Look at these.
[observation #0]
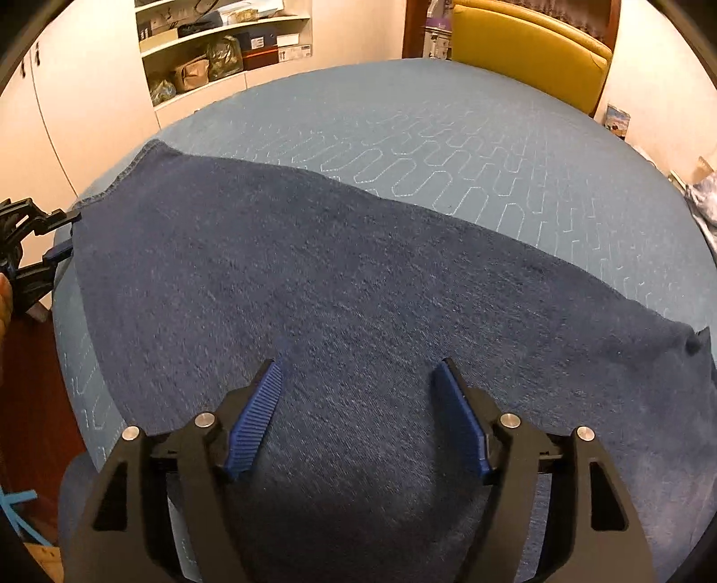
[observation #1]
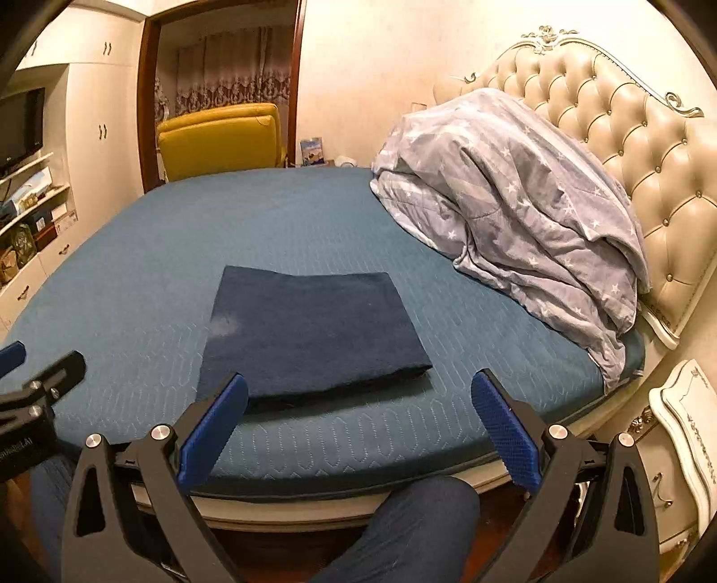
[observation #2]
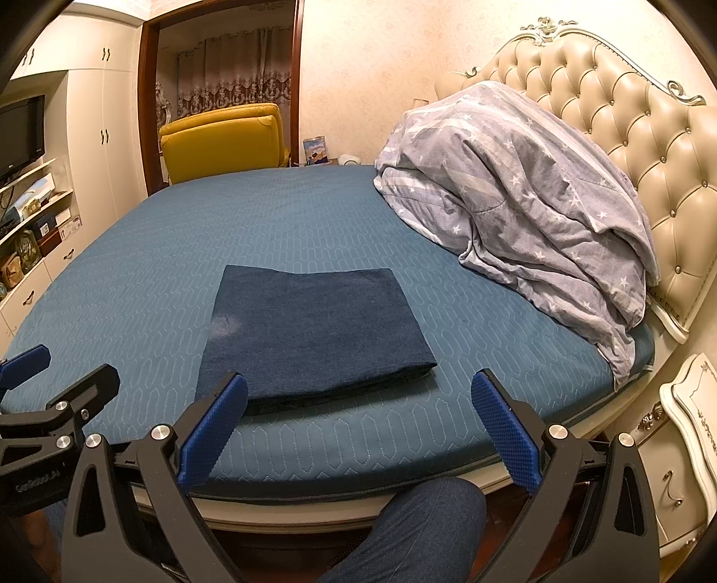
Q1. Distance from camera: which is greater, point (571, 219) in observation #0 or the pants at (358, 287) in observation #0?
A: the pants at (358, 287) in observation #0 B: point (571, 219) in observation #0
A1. B

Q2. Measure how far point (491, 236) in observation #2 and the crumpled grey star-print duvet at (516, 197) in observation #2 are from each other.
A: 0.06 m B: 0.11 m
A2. B

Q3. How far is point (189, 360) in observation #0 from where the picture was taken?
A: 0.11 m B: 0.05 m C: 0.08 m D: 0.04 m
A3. A

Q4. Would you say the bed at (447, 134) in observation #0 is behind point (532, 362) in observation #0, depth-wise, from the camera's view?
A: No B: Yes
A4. B

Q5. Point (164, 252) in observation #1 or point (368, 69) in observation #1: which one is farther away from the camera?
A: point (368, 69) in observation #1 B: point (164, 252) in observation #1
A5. A

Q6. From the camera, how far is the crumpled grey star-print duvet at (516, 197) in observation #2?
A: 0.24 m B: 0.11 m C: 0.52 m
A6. C

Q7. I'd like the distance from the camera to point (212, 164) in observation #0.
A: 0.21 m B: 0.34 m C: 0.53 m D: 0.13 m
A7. A

